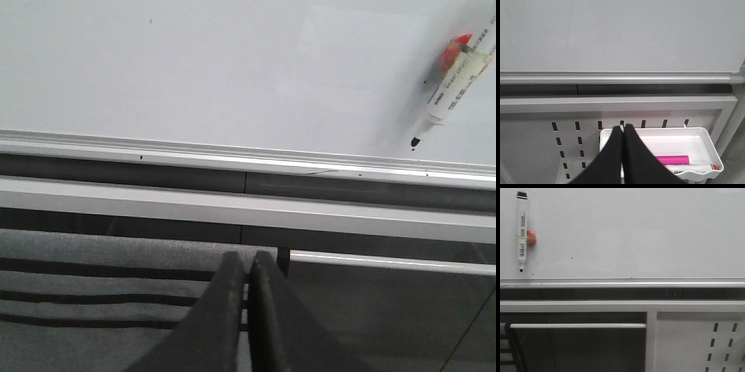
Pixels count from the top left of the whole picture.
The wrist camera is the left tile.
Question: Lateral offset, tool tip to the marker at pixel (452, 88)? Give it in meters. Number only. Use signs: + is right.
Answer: +0.125

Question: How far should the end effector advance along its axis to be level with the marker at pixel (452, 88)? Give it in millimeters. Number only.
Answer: 135

